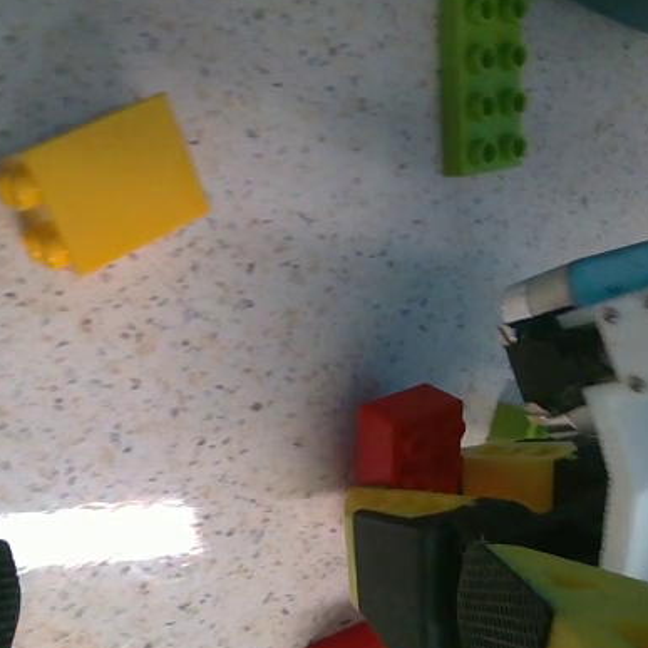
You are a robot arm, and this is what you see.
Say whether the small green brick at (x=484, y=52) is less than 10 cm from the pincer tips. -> no
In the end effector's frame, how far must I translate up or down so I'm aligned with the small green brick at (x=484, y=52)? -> up 5.9 cm
